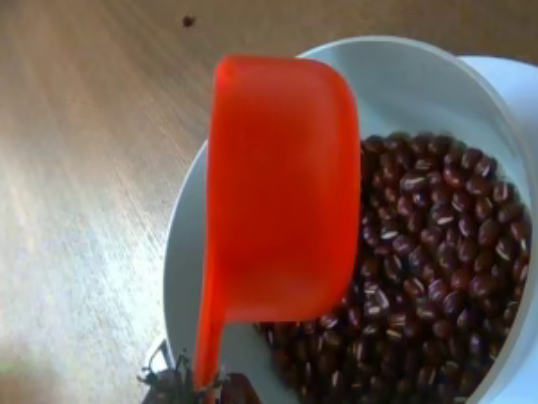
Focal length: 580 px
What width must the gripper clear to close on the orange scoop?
25 millimeters
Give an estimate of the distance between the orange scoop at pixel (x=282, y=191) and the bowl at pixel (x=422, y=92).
91 millimeters
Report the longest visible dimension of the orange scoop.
48 millimeters
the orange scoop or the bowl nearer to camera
the orange scoop
